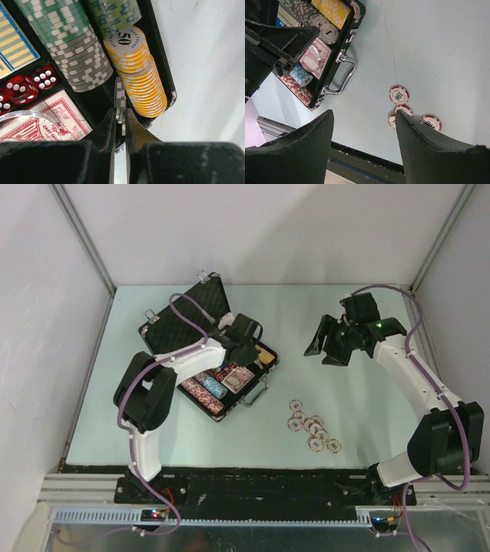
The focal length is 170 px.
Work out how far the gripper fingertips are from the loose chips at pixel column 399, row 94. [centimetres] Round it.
18 centimeters from the fingertips.

